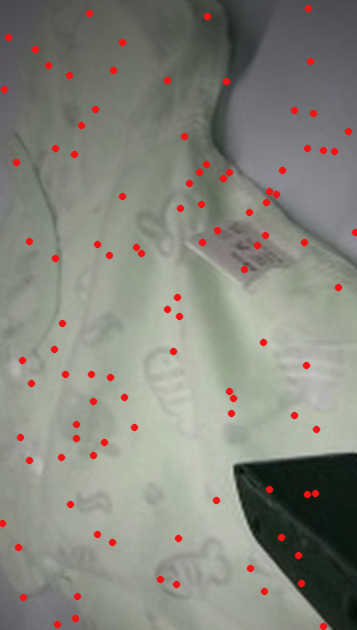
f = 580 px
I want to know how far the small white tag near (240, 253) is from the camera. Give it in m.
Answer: 0.148 metres
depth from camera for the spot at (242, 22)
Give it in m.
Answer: 0.157 metres
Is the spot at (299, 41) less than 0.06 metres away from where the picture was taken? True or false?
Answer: false
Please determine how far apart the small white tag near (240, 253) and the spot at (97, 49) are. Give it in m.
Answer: 0.100 metres
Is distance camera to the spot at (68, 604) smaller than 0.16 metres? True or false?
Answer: false
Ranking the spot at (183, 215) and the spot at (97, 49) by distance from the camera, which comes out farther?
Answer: the spot at (97, 49)
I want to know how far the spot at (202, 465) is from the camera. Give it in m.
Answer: 0.202 metres
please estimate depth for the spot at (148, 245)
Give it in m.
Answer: 0.183 metres
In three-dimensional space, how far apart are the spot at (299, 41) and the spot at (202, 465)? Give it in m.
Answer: 0.136 metres
